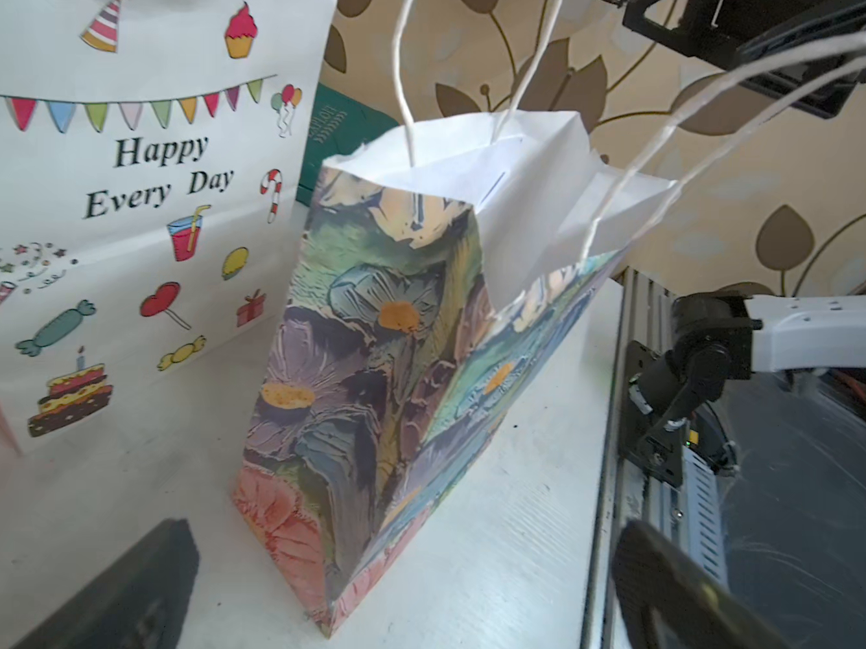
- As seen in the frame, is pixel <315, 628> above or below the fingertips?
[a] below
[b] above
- [a]
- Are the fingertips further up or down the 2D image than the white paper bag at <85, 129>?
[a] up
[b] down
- [b]
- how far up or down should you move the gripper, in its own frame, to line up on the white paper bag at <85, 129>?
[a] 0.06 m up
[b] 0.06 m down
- [a]
